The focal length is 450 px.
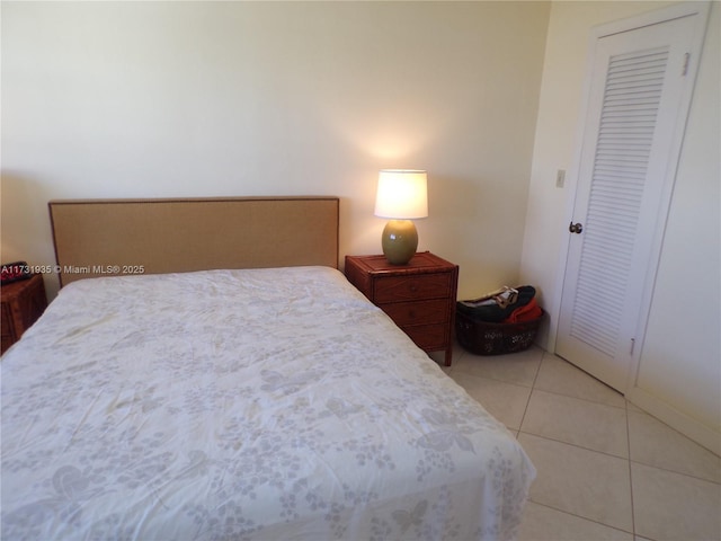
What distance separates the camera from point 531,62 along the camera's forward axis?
296 centimetres

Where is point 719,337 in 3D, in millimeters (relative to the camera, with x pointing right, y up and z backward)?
(1645, -307, -2049)

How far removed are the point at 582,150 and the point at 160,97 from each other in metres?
2.43

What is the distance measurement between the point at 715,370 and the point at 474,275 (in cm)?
152

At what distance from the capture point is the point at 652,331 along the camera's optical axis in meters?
2.38

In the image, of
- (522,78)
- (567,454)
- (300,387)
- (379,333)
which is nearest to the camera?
(300,387)

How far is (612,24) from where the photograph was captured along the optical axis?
7.98 feet

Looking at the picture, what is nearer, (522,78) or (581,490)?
(581,490)

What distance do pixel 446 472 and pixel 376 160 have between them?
6.98 ft

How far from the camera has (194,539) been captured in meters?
0.88

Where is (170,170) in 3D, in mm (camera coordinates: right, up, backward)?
(-1051, 552, -2473)

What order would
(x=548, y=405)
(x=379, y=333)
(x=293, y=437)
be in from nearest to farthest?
(x=293, y=437)
(x=379, y=333)
(x=548, y=405)

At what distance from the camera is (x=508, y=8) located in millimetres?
2811

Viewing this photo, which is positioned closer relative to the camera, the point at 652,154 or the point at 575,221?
the point at 652,154

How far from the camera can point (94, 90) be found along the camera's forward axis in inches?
89.8

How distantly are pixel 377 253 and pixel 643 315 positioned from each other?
1571 millimetres

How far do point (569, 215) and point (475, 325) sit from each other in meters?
0.91

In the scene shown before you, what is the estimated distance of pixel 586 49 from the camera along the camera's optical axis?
263 centimetres

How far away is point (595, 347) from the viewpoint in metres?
2.76

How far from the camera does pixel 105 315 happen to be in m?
1.86

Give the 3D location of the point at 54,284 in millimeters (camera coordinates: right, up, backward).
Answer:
(-1682, -77, -2457)

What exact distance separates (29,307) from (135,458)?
5.42ft

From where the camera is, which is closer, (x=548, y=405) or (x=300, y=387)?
(x=300, y=387)
